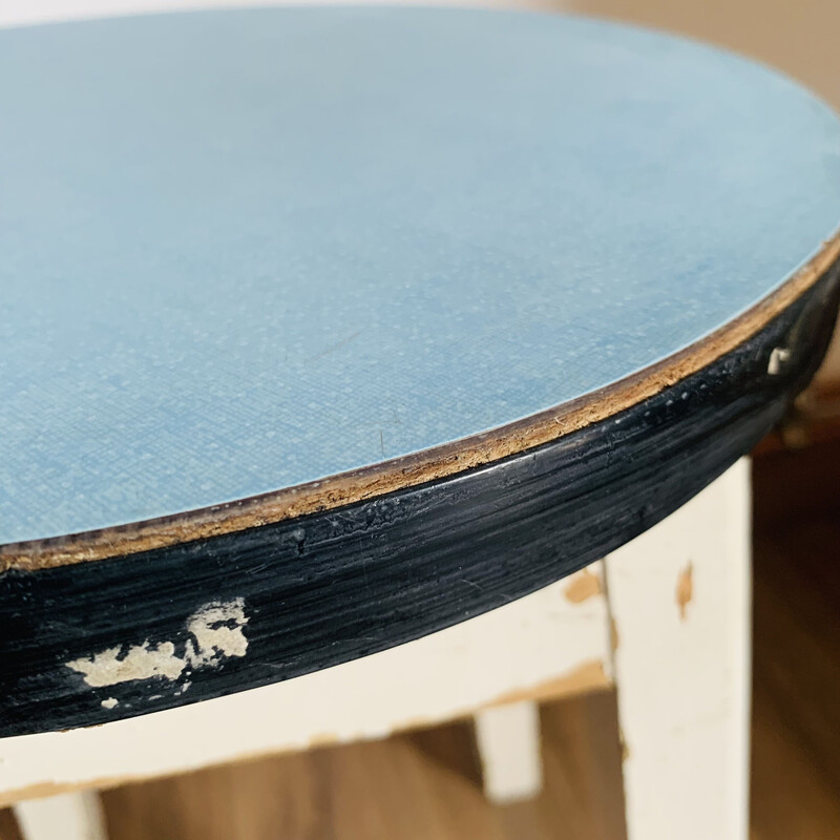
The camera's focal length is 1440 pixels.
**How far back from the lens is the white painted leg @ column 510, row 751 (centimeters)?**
Roughly 95.7 centimetres.

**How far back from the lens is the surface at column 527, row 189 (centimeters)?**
Roughly 52.5 centimetres.

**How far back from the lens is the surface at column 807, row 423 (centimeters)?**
Roughly 115.6 centimetres.

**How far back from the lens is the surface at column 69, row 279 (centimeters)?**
Roughly 49.5 centimetres.

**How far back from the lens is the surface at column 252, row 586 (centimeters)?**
Roughly 41.3 centimetres.

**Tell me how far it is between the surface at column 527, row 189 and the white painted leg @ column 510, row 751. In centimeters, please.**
Roughly 52.9 centimetres.

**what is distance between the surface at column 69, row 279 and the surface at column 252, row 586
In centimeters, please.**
Roughly 14.5 centimetres.

